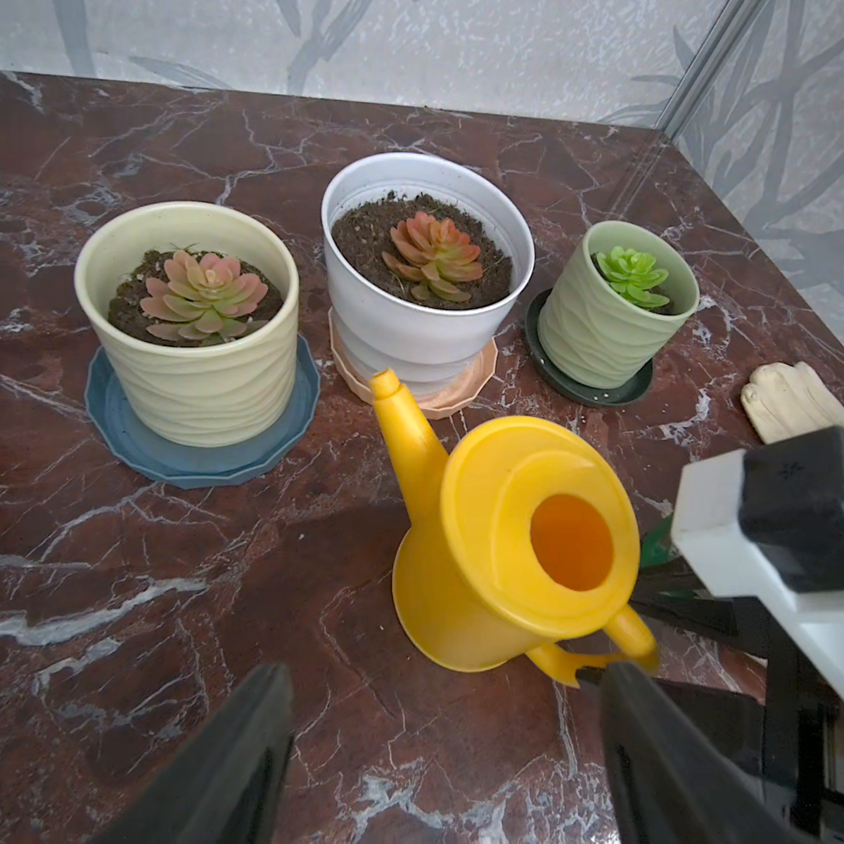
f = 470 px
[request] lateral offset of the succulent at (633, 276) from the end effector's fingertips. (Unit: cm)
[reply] Right: 15.1 centimeters
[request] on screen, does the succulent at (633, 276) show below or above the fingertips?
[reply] Above
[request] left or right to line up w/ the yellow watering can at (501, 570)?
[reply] Right
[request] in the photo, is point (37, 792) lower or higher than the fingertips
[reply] Lower
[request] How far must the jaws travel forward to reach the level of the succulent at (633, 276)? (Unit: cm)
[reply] 31.9 centimeters
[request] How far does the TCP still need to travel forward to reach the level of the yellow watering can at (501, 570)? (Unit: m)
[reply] 0.079 meters
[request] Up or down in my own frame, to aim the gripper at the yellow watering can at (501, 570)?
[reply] Down
